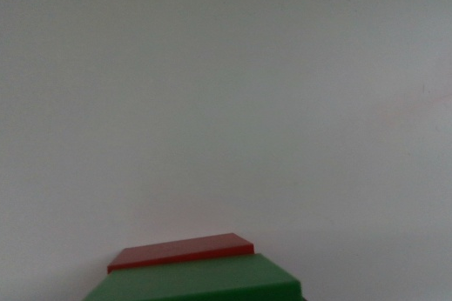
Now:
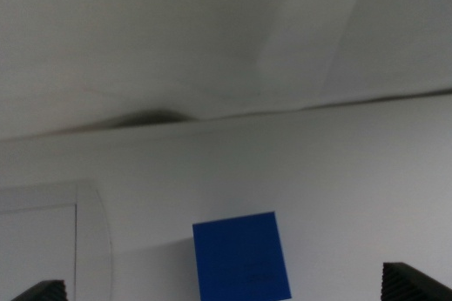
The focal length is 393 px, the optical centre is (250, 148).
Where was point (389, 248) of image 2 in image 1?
out of view
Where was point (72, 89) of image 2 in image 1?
out of view
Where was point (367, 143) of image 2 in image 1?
out of view
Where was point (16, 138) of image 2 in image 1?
out of view
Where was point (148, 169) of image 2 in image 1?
out of view
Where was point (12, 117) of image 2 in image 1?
out of view
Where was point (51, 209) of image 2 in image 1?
out of view
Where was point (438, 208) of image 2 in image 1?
out of view
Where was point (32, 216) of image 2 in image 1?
out of view
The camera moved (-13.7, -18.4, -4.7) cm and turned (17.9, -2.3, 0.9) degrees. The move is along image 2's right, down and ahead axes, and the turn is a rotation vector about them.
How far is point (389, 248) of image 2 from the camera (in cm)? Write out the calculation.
Match in image 1: out of view, so can't triangulate
Depth ≈ 26.2 cm
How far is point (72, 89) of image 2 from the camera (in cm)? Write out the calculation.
Match in image 1: out of view, so can't triangulate
Depth ≈ 24.0 cm
